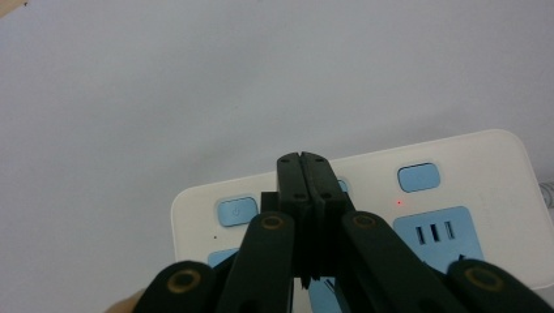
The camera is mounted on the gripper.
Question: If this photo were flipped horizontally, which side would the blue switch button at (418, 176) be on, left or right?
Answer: left

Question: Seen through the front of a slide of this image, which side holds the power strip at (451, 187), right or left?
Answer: right

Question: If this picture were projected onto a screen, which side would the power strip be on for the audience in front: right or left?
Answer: right

